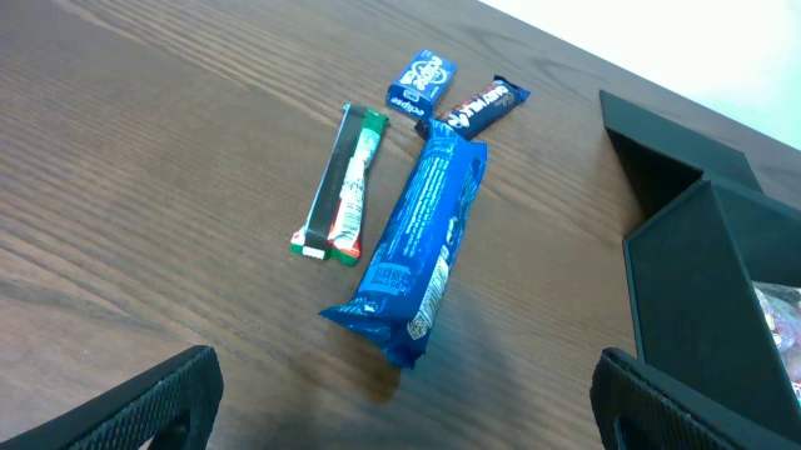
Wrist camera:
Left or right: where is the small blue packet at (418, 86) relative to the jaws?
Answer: Right.
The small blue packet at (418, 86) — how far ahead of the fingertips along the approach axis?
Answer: 28.0cm.
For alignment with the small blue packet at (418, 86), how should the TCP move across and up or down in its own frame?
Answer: Right 1.2cm; up 2.8cm.
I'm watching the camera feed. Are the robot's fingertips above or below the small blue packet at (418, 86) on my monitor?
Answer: Below.
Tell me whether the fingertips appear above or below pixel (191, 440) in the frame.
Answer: Above.
